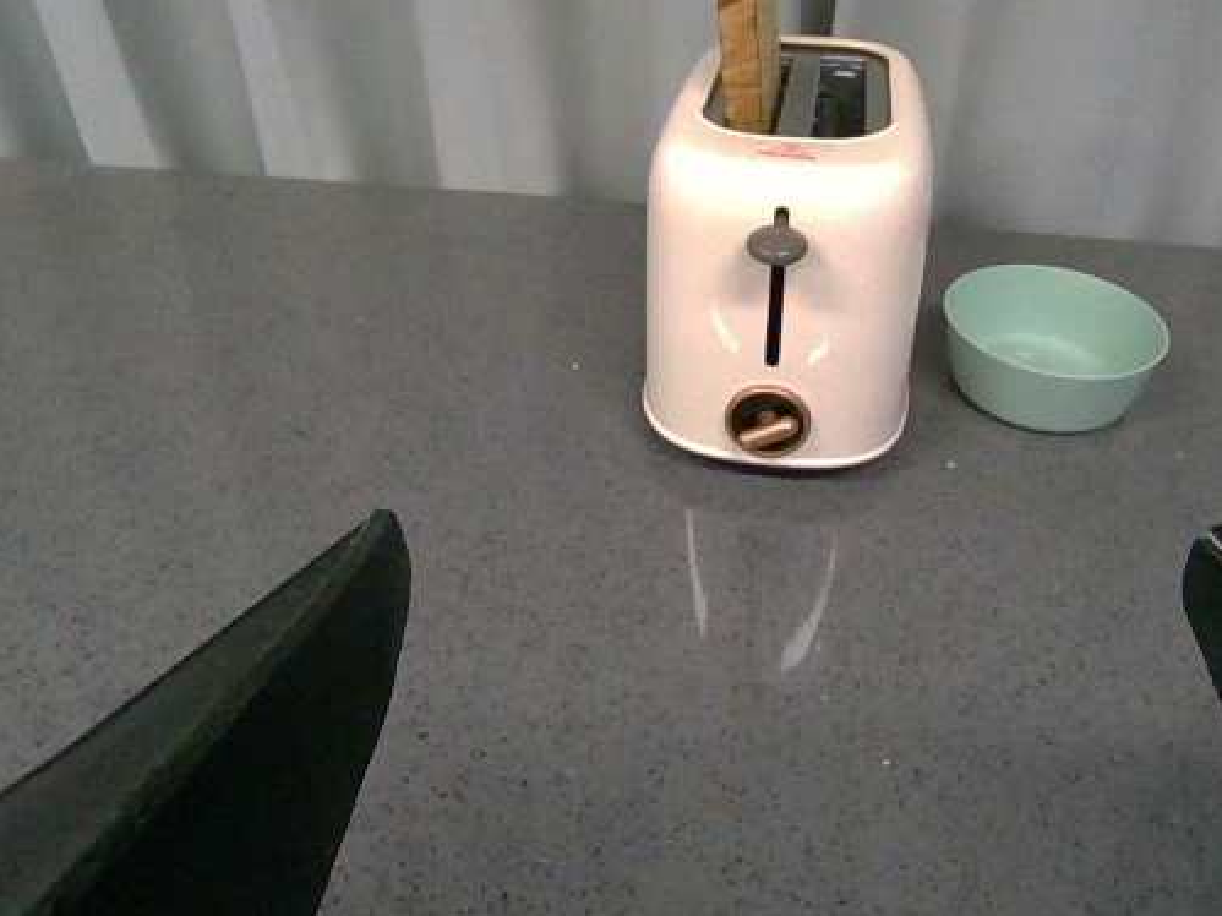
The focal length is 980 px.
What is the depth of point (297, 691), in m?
0.08
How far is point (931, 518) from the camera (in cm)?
46.2
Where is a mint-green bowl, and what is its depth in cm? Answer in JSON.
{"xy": [1054, 346], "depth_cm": 58.8}
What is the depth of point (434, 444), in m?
0.51
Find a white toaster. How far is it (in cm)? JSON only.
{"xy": [787, 233], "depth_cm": 39.0}
